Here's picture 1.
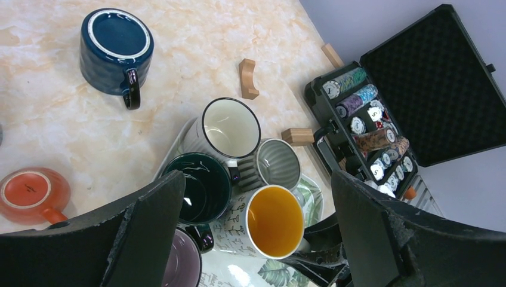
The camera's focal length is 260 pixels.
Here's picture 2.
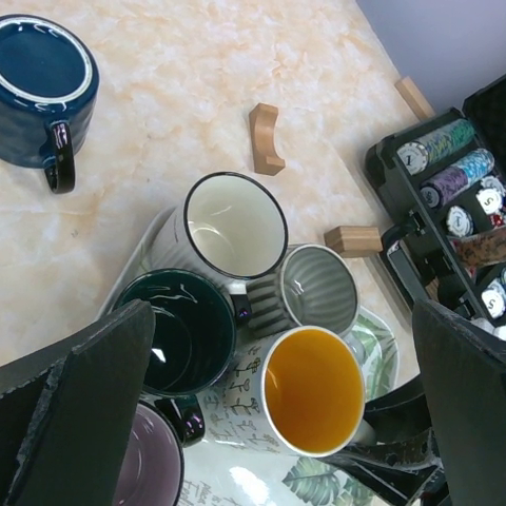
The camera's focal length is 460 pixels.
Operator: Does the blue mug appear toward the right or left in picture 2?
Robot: left
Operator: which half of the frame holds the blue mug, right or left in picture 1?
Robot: left
